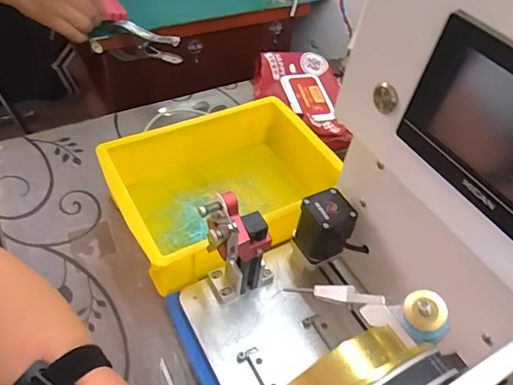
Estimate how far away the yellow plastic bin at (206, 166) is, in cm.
51.0
